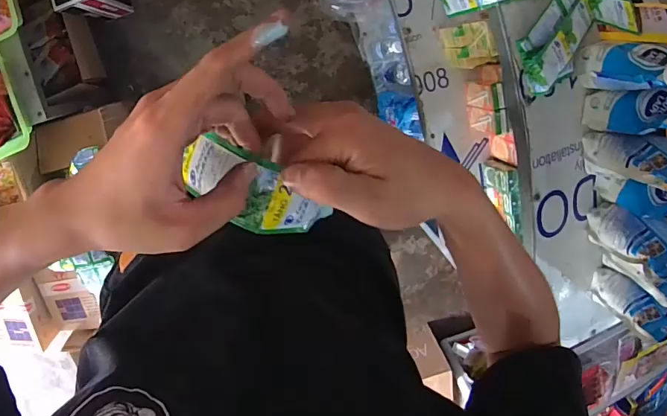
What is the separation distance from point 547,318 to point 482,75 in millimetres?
663

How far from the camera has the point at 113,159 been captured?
0.722ft

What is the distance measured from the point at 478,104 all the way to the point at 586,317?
0.472 metres

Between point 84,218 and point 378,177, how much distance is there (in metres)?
0.169

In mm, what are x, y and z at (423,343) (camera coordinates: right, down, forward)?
(356, 505, 1658)

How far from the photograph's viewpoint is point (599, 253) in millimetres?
617

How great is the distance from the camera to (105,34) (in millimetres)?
1277

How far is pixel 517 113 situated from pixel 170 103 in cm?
46.0

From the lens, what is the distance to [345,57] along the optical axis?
1442 mm

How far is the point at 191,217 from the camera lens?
9.35 inches

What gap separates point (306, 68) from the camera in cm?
142.5

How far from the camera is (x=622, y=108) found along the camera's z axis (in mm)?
478

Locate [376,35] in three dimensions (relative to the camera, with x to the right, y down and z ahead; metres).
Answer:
(0.142, -0.492, 1.269)

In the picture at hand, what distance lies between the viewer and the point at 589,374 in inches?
58.68

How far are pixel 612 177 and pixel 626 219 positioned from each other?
0.063m

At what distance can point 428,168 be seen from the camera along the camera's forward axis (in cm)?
29.6

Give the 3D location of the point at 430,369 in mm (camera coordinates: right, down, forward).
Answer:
(363, 558, 1518)
